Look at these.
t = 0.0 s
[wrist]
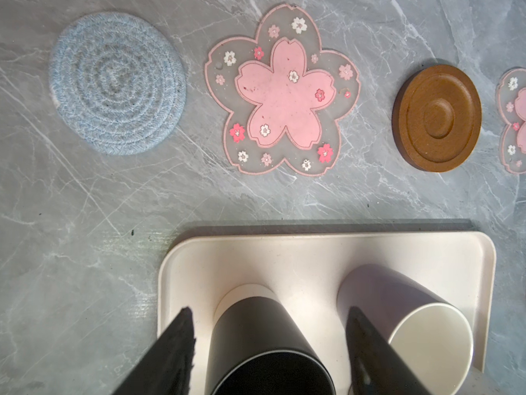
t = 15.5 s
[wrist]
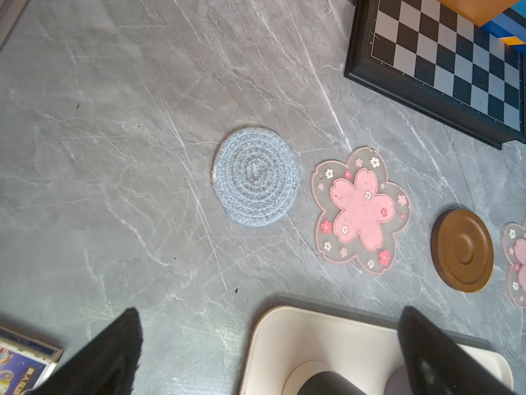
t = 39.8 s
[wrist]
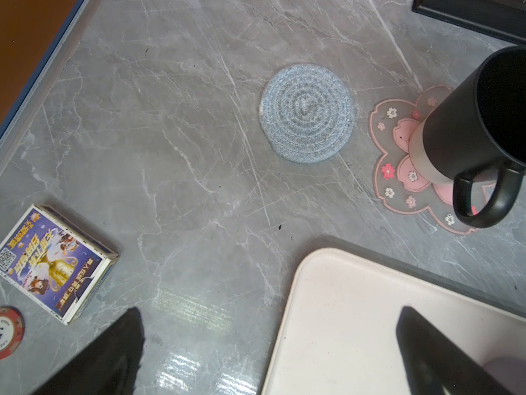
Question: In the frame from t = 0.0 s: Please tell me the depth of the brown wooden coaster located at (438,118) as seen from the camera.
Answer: 11.6 in

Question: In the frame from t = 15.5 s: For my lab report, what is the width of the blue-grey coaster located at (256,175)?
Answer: 4.1 in

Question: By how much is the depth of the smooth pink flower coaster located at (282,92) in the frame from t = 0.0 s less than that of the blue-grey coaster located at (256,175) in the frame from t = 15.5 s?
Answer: 1.9 in

